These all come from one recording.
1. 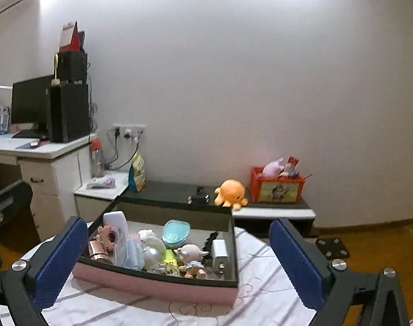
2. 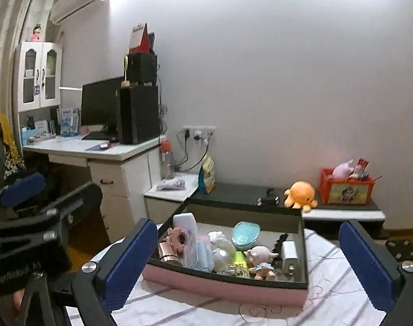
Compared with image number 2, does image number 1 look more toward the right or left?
right
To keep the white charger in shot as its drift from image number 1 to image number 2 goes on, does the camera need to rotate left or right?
right
